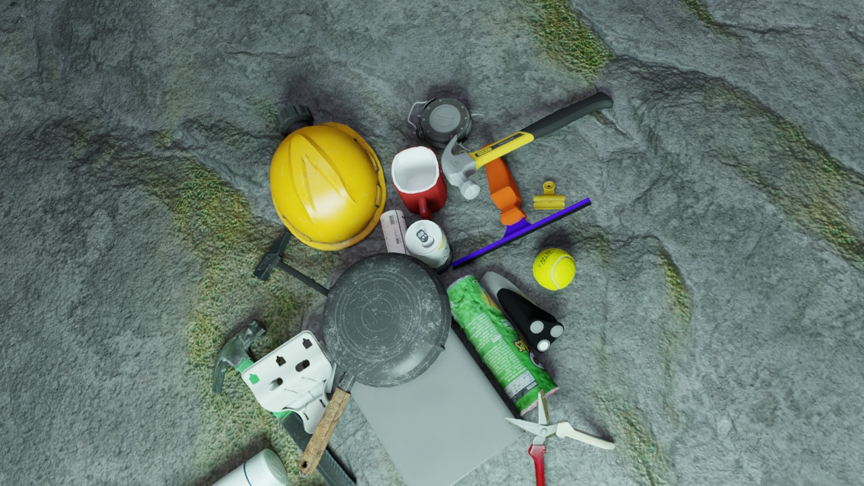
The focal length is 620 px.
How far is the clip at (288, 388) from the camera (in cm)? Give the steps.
Opposite edges: (262, 357), (312, 433)
Real size across the view ≈ 14.3 cm
Apparent size = √((312 − 262)² + (433 − 357)²) = 91 px
Depth = focal length × real size / apparent size = 620 × 14.3 / 91 = 97.4 cm
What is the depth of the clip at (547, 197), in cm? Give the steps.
Opposite edges: (533, 196), (565, 196)
Real size across the view ≈ 5.4 cm
Apparent size = 565 − 533 = 32 px
Depth = focal length × real size / apparent size = 620 × 5.4 / 32 = 104.6 cm
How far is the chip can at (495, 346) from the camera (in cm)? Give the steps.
Opposite edges: (449, 285), (536, 405)
Real size across the view ≈ 22.9 cm
Apparent size = √((536 − 449)² + (405 − 285)²) = 148 px
Depth = focal length × real size / apparent size = 620 × 22.9 / 148 = 95.9 cm
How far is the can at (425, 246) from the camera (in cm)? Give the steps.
Opposite edges: (405, 232), (451, 262)
Real size across the view ≈ 8.8 cm
Apparent size = √((451 − 405)² + (262 − 232)²) = 55 px
Depth = focal length × real size / apparent size = 620 × 8.8 / 55 = 99.2 cm
